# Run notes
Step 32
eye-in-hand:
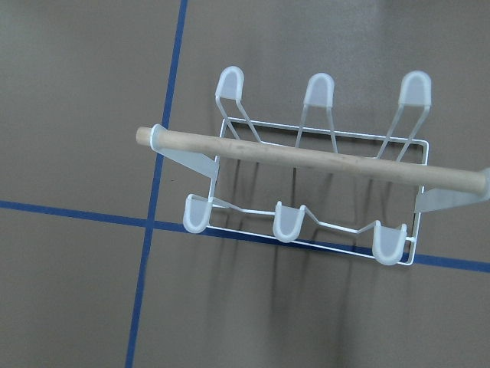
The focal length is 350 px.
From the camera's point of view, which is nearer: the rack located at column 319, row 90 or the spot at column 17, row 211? The rack located at column 319, row 90.
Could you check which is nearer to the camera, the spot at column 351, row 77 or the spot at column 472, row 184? The spot at column 472, row 184.
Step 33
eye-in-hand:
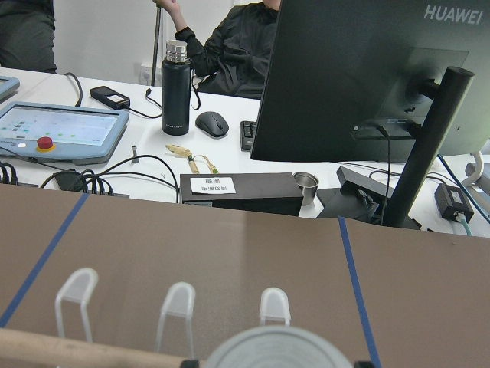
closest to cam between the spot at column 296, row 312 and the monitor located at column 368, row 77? The spot at column 296, row 312.
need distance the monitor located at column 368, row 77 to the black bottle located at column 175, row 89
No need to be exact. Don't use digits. Forty-seven centimetres.
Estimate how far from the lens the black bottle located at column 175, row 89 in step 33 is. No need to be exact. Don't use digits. Eighty-five centimetres.
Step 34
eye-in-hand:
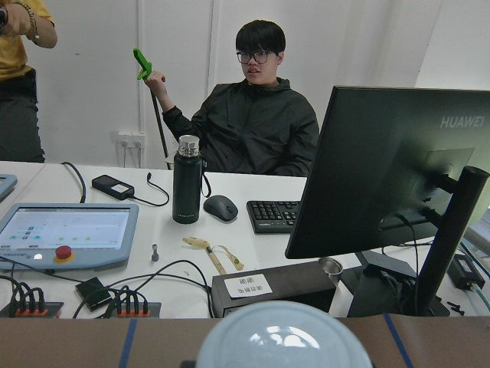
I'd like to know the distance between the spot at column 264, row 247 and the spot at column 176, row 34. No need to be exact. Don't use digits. One hundred sixty-six centimetres.
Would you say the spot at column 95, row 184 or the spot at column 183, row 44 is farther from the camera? The spot at column 183, row 44.
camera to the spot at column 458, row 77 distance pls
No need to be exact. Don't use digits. One hundred seventy-one centimetres.
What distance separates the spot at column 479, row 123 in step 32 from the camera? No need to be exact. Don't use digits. Thirty-seven centimetres.
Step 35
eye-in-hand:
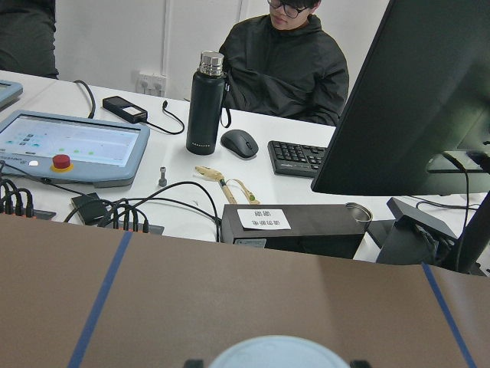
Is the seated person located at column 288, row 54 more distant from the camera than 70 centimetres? Yep.
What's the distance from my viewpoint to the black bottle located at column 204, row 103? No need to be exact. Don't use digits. Seventy-six centimetres.
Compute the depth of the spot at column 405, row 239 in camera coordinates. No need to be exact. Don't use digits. Sixty-four centimetres.
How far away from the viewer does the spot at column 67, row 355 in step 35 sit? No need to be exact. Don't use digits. Thirty-one centimetres.
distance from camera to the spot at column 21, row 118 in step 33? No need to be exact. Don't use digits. Eighty-five centimetres.
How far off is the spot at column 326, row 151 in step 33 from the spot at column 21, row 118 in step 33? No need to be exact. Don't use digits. Seventy-two centimetres.
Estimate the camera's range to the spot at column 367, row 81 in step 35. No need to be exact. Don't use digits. Forty-three centimetres.
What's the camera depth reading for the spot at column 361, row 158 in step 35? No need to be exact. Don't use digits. Fifty-one centimetres.
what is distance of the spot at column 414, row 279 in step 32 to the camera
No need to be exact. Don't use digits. Thirty-seven centimetres.
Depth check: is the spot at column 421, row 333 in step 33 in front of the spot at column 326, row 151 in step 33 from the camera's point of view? Yep.
